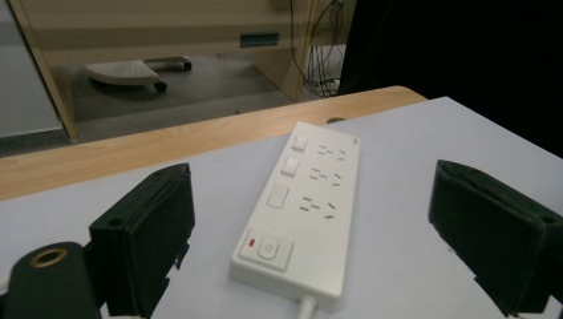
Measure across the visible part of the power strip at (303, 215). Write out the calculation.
True size ≈ 8.5 cm
Edges: (262, 195), (349, 238)
Size in the image = sqrt((349 - 262)^2 + (238 - 195)^2) = 97 px
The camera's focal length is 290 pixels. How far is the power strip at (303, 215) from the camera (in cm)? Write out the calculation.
Depth = focal length * true size / size in the image = 290 * 8.5 / 97 = 25.4 cm
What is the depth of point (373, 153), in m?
0.385
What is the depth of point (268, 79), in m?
1.979
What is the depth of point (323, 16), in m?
1.521
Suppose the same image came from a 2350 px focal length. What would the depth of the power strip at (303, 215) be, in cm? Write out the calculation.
Depth = focal length * true size / size in the image = 2350 * 8.5 / 97 = 205.9 cm
